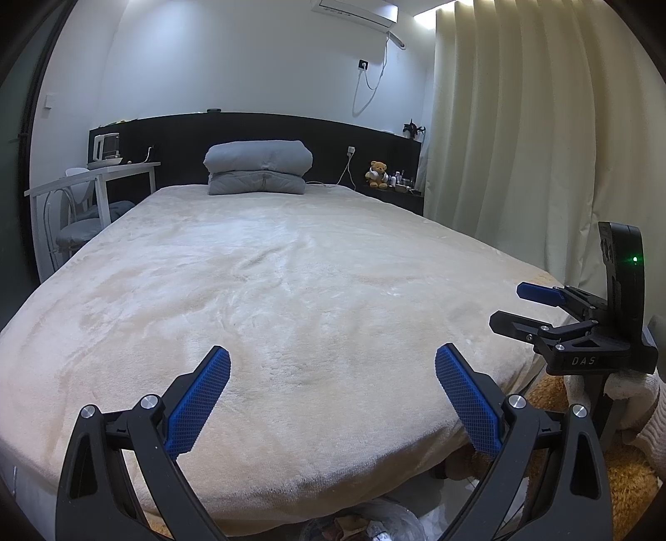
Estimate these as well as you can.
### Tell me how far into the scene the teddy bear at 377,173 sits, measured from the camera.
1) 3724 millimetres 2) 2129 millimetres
2) 2129 millimetres

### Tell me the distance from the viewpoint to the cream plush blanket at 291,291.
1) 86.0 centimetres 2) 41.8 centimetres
2) 41.8 centimetres

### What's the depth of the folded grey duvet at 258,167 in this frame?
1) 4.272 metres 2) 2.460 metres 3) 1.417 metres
3) 1.417 metres

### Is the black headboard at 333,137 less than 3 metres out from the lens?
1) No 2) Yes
2) Yes

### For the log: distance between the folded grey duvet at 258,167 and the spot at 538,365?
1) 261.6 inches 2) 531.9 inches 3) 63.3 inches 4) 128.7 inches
3) 63.3 inches

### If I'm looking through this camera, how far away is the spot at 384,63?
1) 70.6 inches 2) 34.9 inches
1) 70.6 inches

